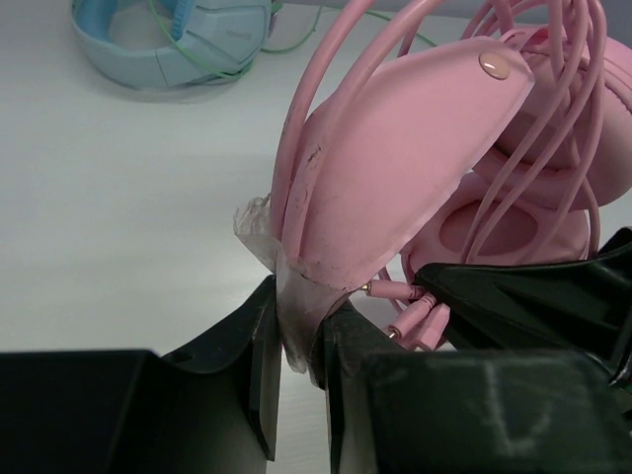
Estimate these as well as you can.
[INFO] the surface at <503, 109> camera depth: 0.11 metres
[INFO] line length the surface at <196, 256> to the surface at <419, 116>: 0.26 metres
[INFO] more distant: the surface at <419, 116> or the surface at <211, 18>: The surface at <211, 18>
